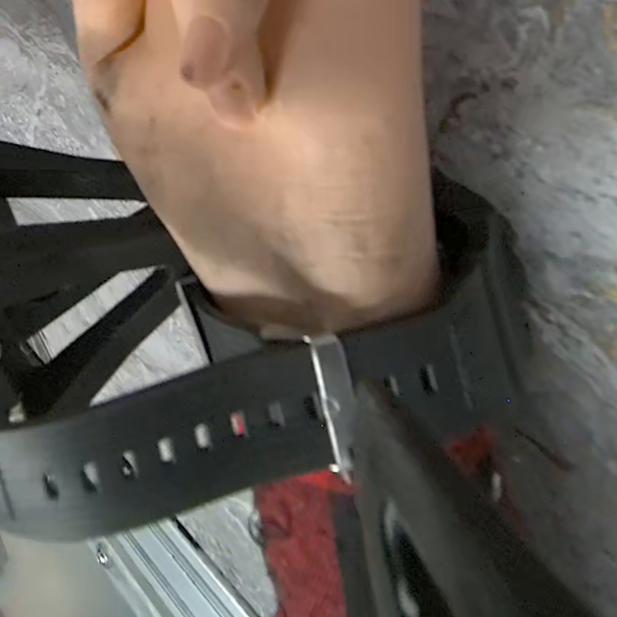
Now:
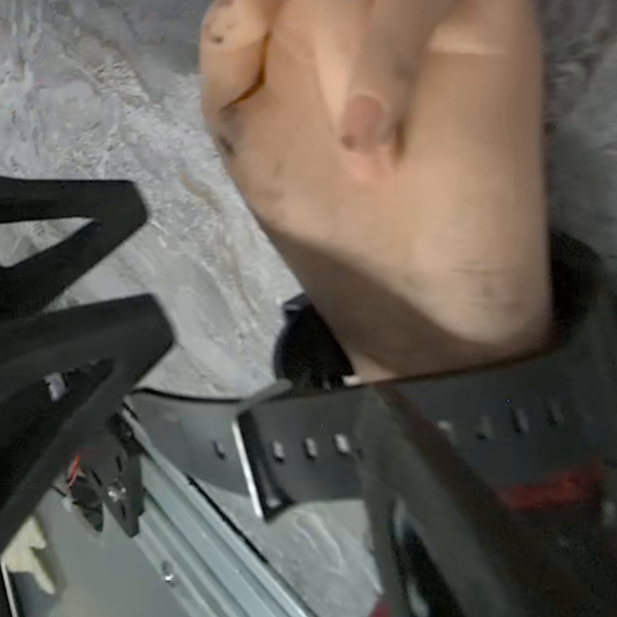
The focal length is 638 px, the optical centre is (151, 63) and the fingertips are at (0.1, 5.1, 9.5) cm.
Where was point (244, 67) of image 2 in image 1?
[118, 12]
